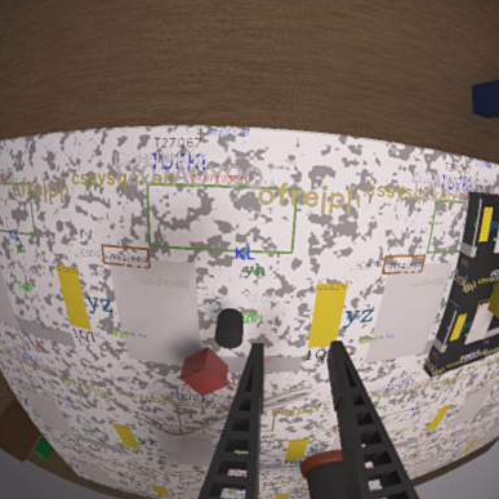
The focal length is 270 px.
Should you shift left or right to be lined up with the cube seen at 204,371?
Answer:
left
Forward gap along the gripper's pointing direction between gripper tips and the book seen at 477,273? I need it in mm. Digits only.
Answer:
104
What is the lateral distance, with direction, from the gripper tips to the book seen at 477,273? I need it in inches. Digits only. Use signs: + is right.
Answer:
8.3
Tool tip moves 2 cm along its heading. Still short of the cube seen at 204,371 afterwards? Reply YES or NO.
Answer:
YES.
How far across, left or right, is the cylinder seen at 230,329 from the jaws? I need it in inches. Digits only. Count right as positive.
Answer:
-1.8
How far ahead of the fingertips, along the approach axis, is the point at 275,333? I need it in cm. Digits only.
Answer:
9.4
